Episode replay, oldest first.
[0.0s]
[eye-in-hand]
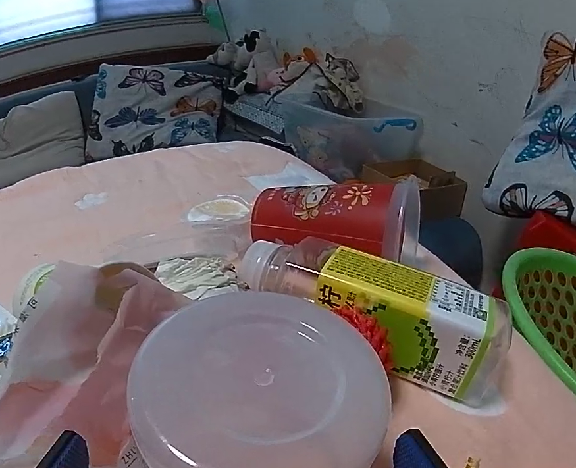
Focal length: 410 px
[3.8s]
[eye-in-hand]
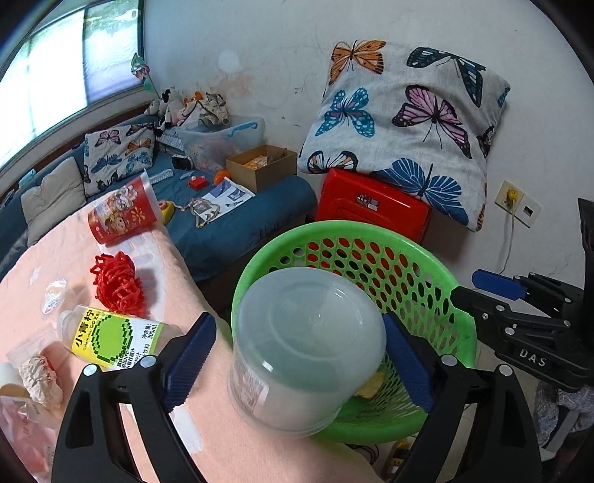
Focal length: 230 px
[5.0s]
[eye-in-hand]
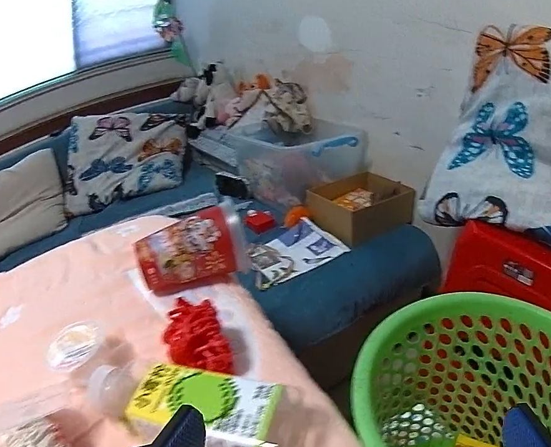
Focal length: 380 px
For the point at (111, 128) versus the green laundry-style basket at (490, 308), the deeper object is the point at (111, 128).
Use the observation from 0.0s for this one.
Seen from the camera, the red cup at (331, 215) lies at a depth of 27.4 cm.
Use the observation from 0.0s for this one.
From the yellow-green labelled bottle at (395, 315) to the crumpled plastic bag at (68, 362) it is 16.0 cm.
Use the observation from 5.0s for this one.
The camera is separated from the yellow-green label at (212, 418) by 20.9 cm.
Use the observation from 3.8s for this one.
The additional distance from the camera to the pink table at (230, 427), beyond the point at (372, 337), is 3.5 cm.
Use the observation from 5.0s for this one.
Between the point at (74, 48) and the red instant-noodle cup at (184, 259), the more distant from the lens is the point at (74, 48).
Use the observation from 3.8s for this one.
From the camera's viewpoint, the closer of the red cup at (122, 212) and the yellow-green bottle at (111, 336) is the yellow-green bottle.
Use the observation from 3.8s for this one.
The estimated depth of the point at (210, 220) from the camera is 79.7 cm.
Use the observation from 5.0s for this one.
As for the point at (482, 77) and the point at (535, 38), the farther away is the point at (482, 77).
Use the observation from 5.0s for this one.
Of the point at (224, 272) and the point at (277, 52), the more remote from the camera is the point at (277, 52).
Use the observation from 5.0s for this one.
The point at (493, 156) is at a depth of 64.9 cm.
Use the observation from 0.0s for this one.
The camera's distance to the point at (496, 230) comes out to 108.9 cm.
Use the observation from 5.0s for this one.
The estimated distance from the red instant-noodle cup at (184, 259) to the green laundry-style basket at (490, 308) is 32.6 cm.
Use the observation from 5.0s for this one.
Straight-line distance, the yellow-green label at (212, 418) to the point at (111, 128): 179.4 cm.
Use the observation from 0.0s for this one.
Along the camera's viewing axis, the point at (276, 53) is 182.7 cm out.
